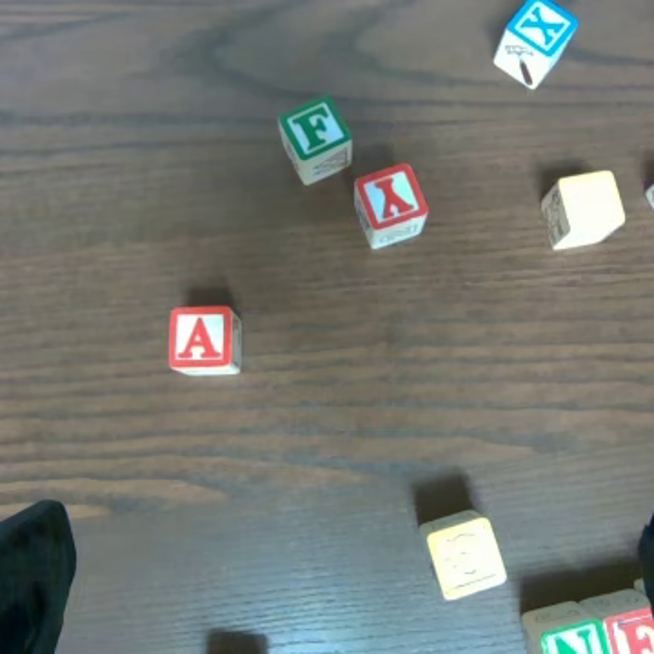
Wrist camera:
1. Suppose the picture is spun 180°: on which side of the green-lettered cube at [315, 129] does the yellow-faced cube at [460, 535] land, right or left?
[A] left [B] right
A
2. Hauling the yellow-faced cube at [460, 535] over to the green-lettered cube at [315, 129], which side of the yellow-faced cube at [460, 535] is the trailing side, right or left?
[A] left [B] right
B
